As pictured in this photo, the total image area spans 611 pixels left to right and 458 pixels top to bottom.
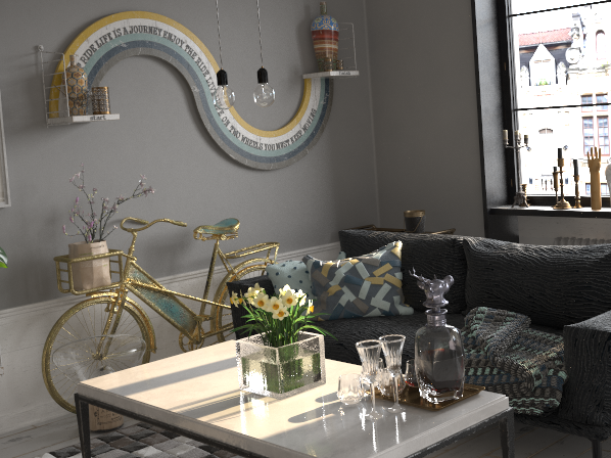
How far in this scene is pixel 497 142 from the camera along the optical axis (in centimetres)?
558

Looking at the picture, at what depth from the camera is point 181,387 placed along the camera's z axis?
10.7 ft

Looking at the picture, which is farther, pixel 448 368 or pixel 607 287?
pixel 607 287

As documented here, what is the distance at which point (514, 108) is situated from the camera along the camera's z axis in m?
5.58

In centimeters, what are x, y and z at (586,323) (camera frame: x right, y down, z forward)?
(106, 36, 334)

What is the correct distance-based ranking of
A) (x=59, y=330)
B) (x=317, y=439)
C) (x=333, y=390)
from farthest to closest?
1. (x=59, y=330)
2. (x=333, y=390)
3. (x=317, y=439)

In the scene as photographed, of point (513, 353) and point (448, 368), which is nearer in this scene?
point (448, 368)

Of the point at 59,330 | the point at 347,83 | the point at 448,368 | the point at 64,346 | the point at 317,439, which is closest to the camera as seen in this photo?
the point at 317,439

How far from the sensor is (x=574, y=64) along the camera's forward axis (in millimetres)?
39153

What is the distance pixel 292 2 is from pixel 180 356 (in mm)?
2826

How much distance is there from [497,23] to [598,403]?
297 centimetres

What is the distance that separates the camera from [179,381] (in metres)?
3.34

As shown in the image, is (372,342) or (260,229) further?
(260,229)

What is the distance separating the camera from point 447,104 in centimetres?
571

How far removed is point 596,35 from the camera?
38.1 metres

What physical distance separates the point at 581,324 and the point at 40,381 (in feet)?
9.10

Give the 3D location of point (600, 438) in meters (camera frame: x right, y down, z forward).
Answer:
(1.07, 0.76, 3.25)

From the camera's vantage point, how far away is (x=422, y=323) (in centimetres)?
432

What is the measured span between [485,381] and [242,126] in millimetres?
2508

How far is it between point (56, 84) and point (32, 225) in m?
0.72

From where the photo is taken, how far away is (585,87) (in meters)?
38.9

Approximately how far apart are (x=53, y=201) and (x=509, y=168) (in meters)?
2.74

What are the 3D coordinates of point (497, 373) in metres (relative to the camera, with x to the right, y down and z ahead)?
(0.75, 0.57, 3.54)
